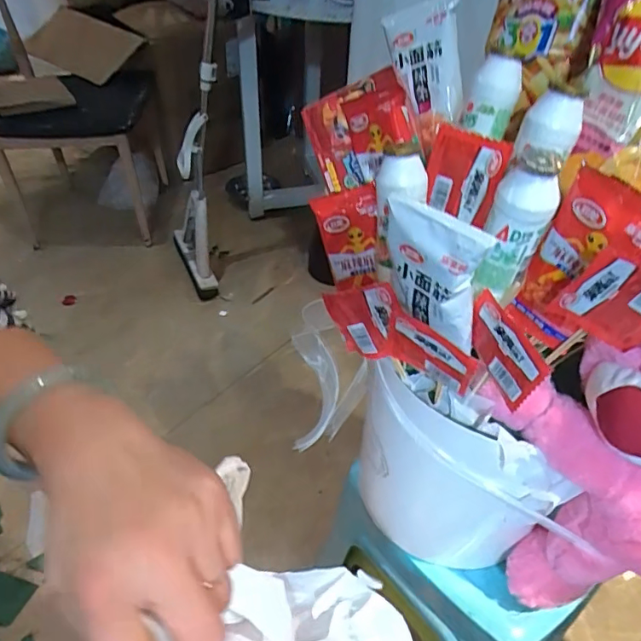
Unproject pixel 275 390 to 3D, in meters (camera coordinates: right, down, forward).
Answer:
(-0.112, 0.177, 1.305)

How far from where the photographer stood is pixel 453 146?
38.8 cm

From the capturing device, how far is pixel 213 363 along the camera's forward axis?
1.426 m

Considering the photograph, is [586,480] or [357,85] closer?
[586,480]

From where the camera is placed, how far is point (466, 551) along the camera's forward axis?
22.10 inches

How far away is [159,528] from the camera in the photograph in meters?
0.204

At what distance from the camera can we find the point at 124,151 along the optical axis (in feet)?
6.009

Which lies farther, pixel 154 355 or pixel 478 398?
pixel 154 355

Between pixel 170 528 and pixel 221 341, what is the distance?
1.277m

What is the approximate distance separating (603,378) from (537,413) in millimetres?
53

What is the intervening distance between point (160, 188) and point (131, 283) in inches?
20.24

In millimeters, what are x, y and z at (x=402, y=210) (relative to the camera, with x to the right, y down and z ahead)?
(54, -72, 340)

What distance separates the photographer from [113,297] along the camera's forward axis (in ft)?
5.055

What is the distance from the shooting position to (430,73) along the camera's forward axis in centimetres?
46.2

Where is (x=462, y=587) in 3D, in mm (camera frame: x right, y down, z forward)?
(152, 285, 555)

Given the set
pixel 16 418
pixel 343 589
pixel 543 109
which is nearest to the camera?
pixel 16 418

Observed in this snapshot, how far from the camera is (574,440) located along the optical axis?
1.224 feet

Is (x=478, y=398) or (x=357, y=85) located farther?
(x=357, y=85)

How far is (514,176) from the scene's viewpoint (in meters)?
0.318

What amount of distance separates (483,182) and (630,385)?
0.170m

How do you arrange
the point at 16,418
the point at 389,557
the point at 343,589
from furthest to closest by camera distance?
1. the point at 389,557
2. the point at 343,589
3. the point at 16,418

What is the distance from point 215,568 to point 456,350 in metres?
0.210

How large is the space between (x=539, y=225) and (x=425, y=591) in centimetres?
45.9
